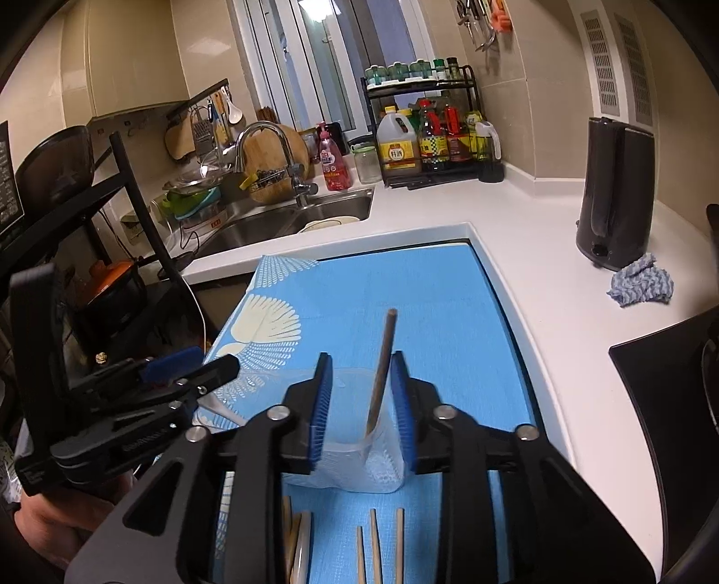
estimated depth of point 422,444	0.068 metres.
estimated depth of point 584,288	0.309 metres.
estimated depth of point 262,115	0.959 metres.
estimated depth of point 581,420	0.178 metres.
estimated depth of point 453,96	0.784 metres.
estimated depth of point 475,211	0.599 metres.
